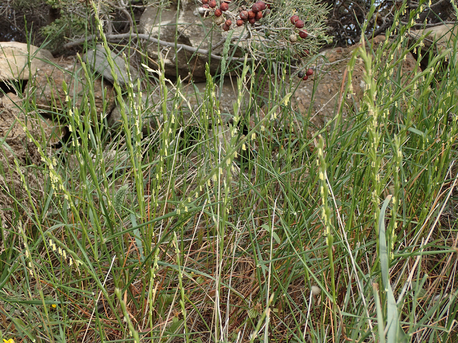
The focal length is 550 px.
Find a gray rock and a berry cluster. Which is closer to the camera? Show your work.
Gray rock: at (183, 35), depth ≈ 102.0 cm
Berry cluster: at (298, 26), depth ≈ 83.9 cm
Compare the depths: 83.9 < 102.0
Closer to the camera: berry cluster
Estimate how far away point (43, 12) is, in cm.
120.2
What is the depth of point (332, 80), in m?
1.005
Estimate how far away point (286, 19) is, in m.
0.905
